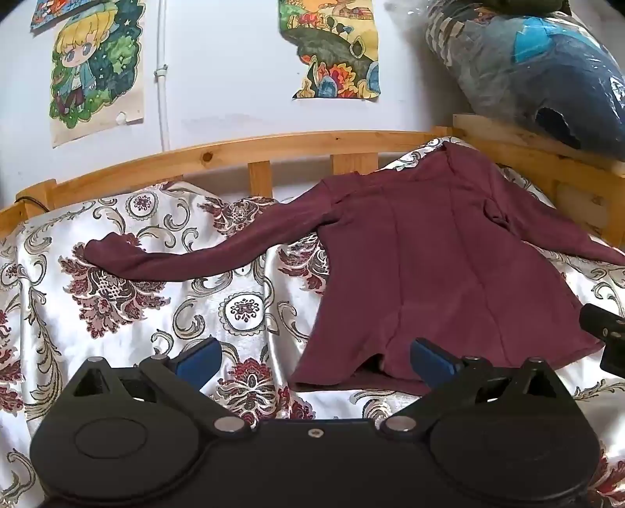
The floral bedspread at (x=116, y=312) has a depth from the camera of 0.300 meters.
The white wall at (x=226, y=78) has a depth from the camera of 0.524 meters.
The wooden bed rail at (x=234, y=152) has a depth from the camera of 0.543 meters.
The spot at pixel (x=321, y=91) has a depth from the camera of 0.604 meters.
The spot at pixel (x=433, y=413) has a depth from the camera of 0.062 meters.
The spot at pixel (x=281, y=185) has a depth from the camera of 0.626 meters.
